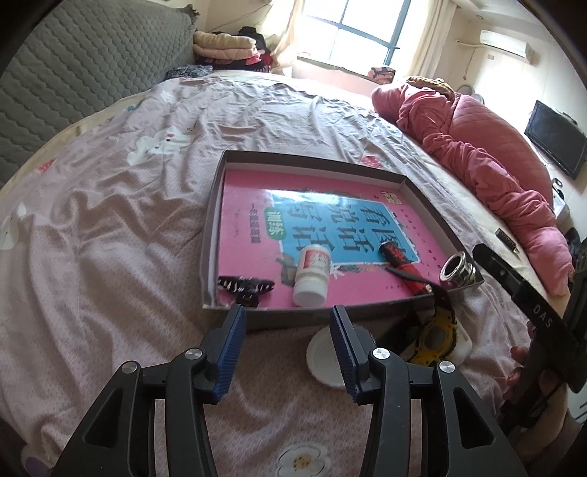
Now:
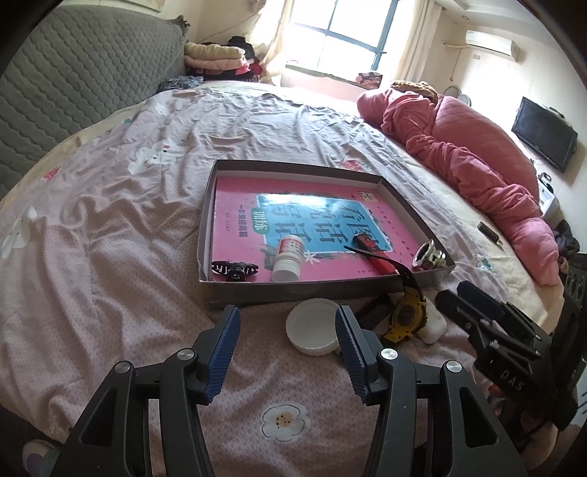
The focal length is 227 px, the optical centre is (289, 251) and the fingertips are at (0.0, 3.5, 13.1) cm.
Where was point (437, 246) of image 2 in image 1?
[468, 259]
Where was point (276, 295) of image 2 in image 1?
[296, 321]
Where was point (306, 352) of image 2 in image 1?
[328, 385]
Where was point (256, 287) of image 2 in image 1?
[275, 314]
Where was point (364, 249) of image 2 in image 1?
[392, 260]
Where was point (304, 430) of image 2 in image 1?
[323, 471]
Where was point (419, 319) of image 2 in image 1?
[448, 343]
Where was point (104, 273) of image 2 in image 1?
[93, 284]
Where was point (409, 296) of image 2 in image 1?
[440, 317]
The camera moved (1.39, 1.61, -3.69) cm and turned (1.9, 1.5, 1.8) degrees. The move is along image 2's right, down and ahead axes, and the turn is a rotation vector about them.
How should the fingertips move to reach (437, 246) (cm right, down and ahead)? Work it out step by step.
Same point in image 1: (468, 259)
Lens distortion: too large to triangulate
Depth by eye ≈ 27.4 cm
Right of the camera ≈ 21.1 cm
Down from the camera ≈ -0.7 cm
From the fingertips = (right, down, depth) - fingertips = (21.1, -0.7, 27.4) - (0.0, 3.5, 13.1) = (21.1, -4.2, 14.3) cm
Would closing now pinch that exact spot? no
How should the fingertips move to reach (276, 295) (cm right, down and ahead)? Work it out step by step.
Same point in image 1: (296, 321)
Lens distortion: small
Corrected for the turn = (296, 321) rotated by (-1.9, -1.5, -1.8) degrees = (292, 329)
Disparity in y = 329 - 295 = 34 px
Pixels from centre = 329 - 251 = 78 px
Depth = (focal length * move down - pixels from centre * move ahead) / disparity = (227 * 1.61 - 78 * (-3.69)) / 34 = (365.47 - (-287.82)) / 34 = 653.29 / 34 = 19.2 cm
Right of the camera = (x - centre x) * depth / focal length = (276 - 289) * 19.2 / 227 = -1.1 cm
Down from the camera = (y - centre y) * depth / focal length = (295 - 251) * 19.2 / 227 = 3.7 cm
From the fingertips = (right, down, depth) - fingertips = (-1.1, 3.7, 19.2) - (0.0, 3.5, 13.1) = (-1.1, 0.2, 6.1) cm
Would closing now pinch that exact spot? no
